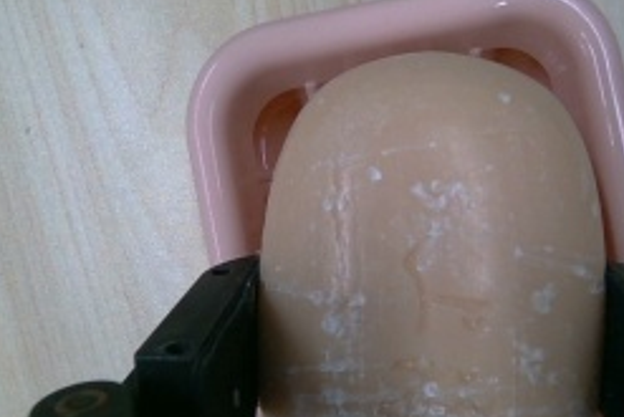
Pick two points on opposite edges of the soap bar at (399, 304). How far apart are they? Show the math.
True size ≈ 5.1 cm
Edge pixels: (261, 304), (602, 304)
Apparent size = 602 - 261 = 341 px
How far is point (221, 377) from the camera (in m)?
0.071
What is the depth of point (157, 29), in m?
0.138
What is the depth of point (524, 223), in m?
0.076
